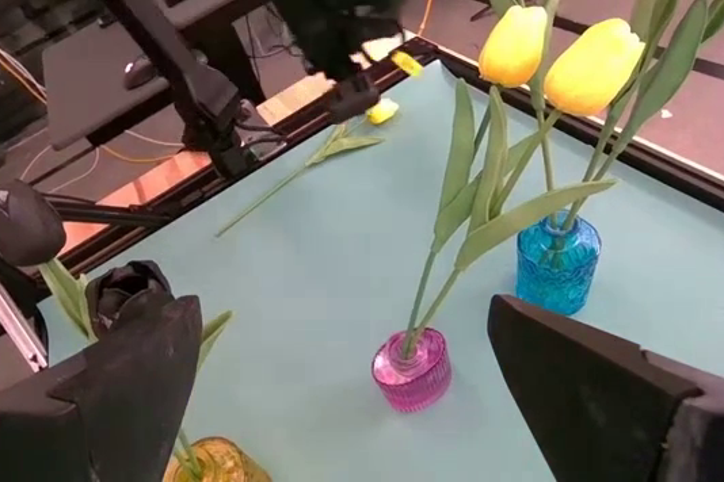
A hand sweeping in sideways from the right side of the frame would come level with which one first, the small pink vase at x=411, y=370 or the blue vase at x=559, y=266?
Answer:
The blue vase
Going straight to the small pink vase at x=411, y=370 from the blue vase at x=559, y=266, does the wrist move toward the image's right or left side?
Answer:
Left
